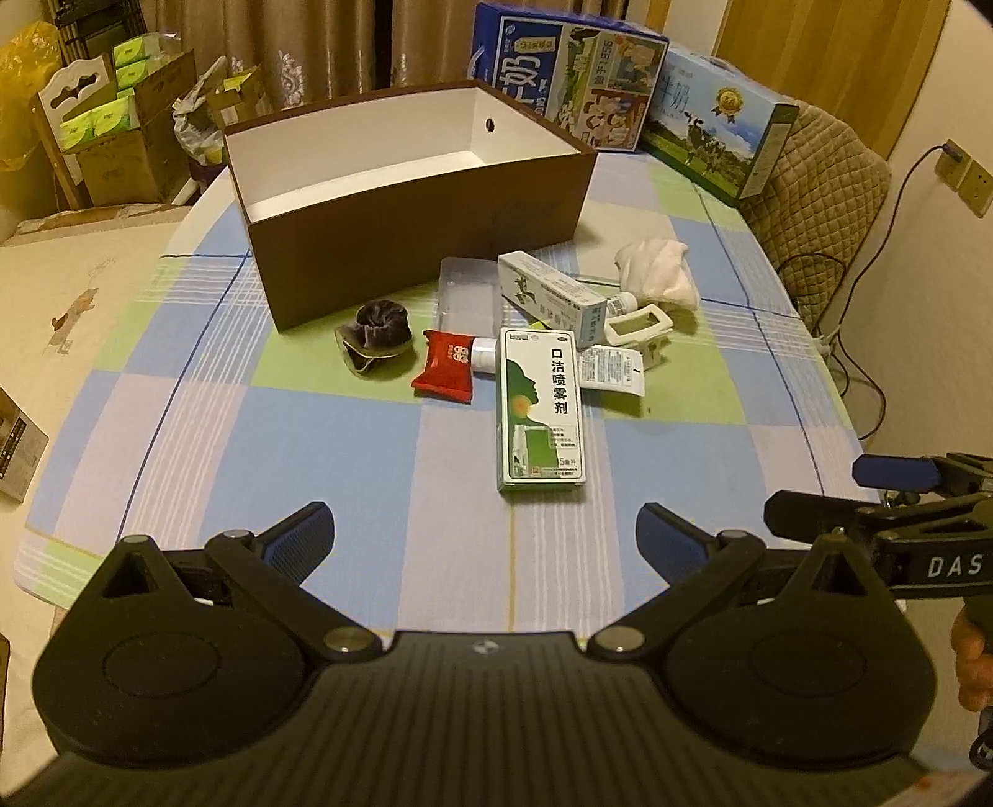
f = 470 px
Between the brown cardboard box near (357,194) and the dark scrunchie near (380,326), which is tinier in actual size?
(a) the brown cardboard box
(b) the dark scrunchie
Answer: (b)
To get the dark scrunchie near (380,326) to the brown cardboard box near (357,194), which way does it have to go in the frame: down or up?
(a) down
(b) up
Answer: (b)
